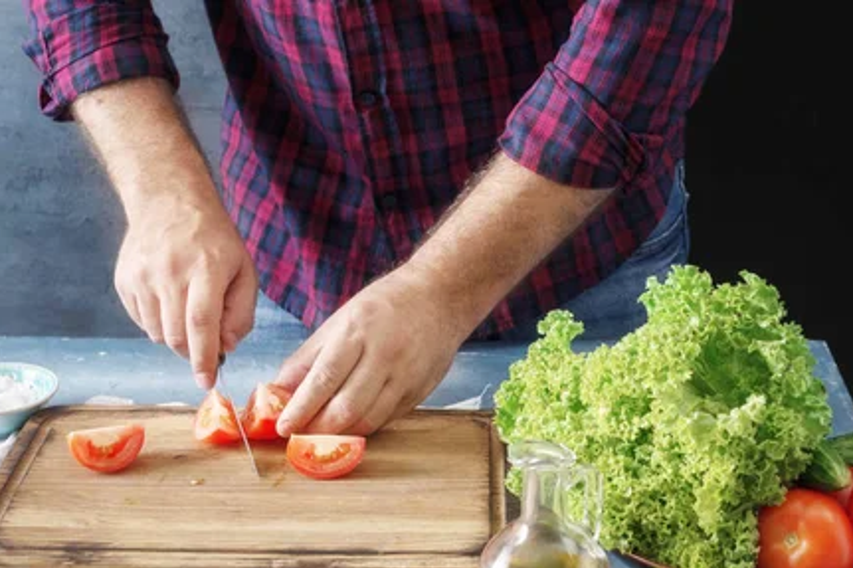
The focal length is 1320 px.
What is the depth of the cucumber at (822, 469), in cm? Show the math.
Edge pixels: (799, 478), (852, 478)
Actual size ≈ 5.1 cm
Size in the image = 852 − 799 = 53 px
Distance = focal length × actual size / size in the image = 1320 × 5.1 / 53 = 127.0 cm
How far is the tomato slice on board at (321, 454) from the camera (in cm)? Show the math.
Edge pixels: (285, 454), (364, 454)
Actual size ≈ 9.1 cm
Size in the image = 364 − 285 = 79 px
Distance = focal length × actual size / size in the image = 1320 × 9.1 / 79 = 152.1 cm
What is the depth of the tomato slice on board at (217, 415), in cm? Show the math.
Edge pixels: (215, 390), (215, 445)
Actual size ≈ 6.8 cm
Size in the image = 445 − 390 = 55 px
Distance = focal length × actual size / size in the image = 1320 × 6.8 / 55 = 163.2 cm
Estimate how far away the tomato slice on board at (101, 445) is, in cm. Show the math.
Edge pixels: (68, 447), (145, 436)
Actual size ≈ 9.1 cm
Size in the image = √((145 − 68)² + (447 − 436)²) = 78 px
Distance = focal length × actual size / size in the image = 1320 × 9.1 / 78 = 154.0 cm
